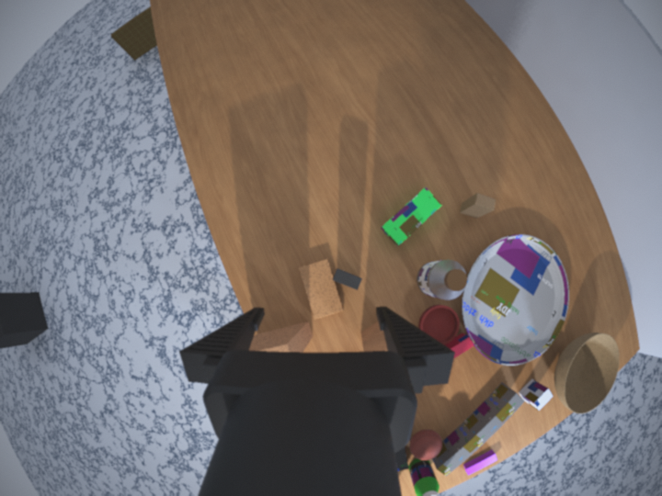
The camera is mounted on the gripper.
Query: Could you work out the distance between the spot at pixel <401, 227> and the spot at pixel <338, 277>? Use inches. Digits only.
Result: 6
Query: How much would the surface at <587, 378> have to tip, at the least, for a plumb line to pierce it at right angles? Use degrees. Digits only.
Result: 49
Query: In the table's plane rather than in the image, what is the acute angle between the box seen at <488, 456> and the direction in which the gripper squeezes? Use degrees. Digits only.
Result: 23
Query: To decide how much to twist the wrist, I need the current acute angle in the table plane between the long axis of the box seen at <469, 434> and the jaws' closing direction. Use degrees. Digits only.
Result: 45
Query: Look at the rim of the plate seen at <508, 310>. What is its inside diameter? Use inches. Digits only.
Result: 9
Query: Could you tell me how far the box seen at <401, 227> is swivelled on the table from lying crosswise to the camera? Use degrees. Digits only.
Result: 42
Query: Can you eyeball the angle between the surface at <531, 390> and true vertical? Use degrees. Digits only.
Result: 0
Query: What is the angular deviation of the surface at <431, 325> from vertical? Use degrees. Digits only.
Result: 90
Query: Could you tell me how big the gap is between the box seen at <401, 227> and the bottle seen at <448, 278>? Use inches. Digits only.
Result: 2
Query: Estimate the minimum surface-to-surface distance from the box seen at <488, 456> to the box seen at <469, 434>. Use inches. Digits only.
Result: 2
